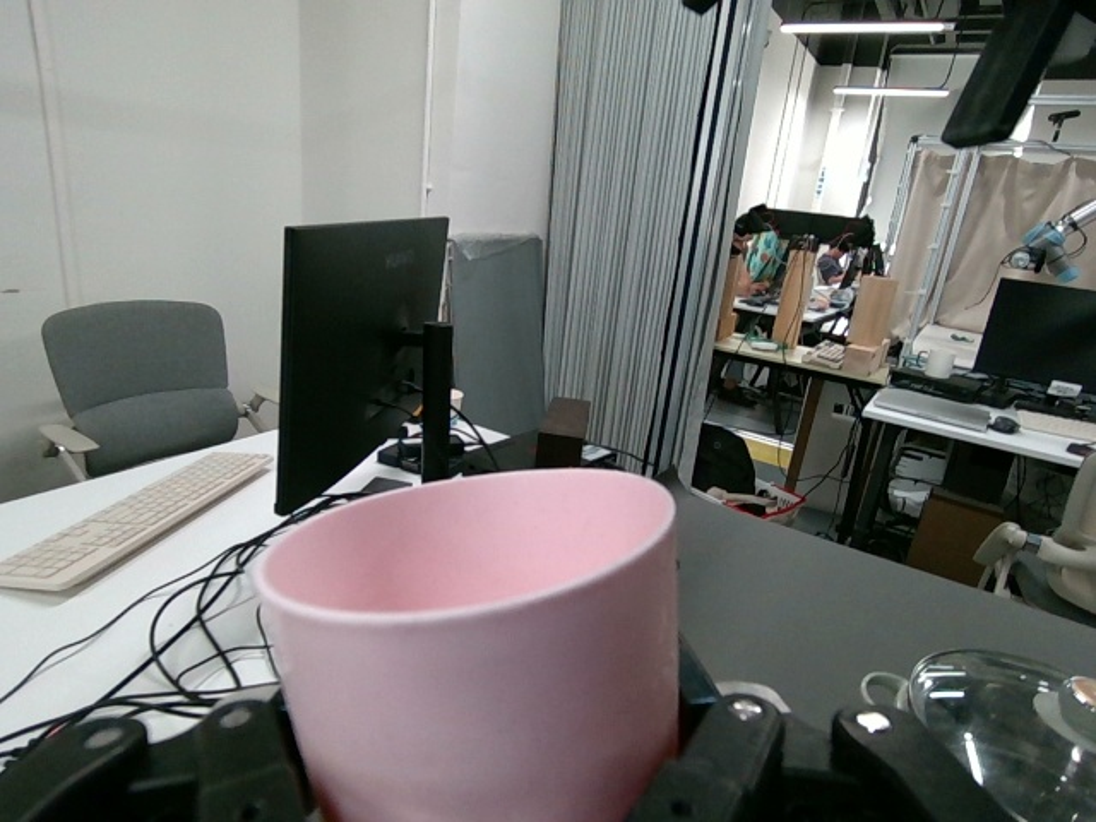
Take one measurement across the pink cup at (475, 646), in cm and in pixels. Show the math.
Real size ≈ 6.1 cm
Endpoints: (274, 650), (674, 644)
Size in the image = √((674 - 274)² + (650 - 644)²) = 400 px
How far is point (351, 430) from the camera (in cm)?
85.7
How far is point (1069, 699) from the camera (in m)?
0.511
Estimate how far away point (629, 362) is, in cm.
253.0
